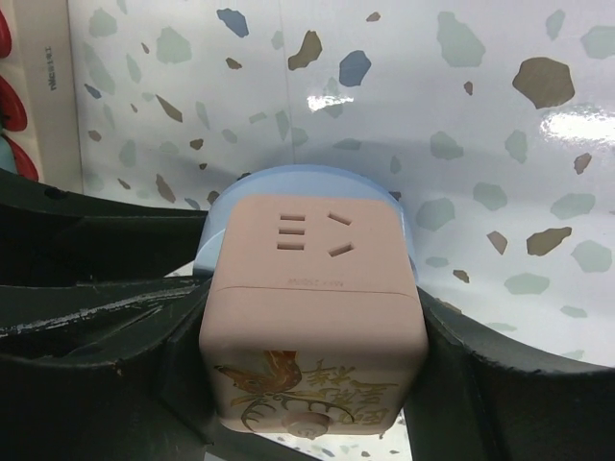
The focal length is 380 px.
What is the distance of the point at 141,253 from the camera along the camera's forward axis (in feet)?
0.592

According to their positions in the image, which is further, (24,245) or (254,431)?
(24,245)

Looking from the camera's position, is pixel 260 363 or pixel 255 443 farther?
pixel 255 443

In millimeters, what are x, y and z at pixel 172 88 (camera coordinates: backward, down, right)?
(-196, -77, -75)

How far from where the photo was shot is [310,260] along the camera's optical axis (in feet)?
0.344

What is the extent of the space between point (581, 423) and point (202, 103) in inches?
7.77

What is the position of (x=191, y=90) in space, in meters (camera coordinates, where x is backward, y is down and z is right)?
(-0.193, -0.075, -0.063)

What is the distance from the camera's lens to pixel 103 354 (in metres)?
0.072

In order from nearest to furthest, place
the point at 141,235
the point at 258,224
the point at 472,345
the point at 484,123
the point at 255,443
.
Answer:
the point at 472,345 → the point at 258,224 → the point at 484,123 → the point at 141,235 → the point at 255,443

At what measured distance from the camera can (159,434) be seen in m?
0.079

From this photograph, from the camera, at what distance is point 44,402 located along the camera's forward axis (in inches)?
1.86

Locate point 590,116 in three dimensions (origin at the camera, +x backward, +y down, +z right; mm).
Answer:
(-135, -43, 100)

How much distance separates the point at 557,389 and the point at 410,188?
0.459 feet

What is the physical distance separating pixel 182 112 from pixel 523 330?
8.65 inches

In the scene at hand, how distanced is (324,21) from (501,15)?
0.065 m

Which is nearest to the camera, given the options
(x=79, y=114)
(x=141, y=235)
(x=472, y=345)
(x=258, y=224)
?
(x=472, y=345)

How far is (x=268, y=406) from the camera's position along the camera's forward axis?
109 mm

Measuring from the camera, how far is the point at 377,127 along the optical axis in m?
0.167

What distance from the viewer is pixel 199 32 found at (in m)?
0.172

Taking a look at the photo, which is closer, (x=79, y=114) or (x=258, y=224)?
(x=258, y=224)

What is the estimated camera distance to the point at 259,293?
9.6 cm

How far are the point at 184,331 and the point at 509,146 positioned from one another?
13.9 cm

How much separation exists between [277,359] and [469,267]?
0.442ft
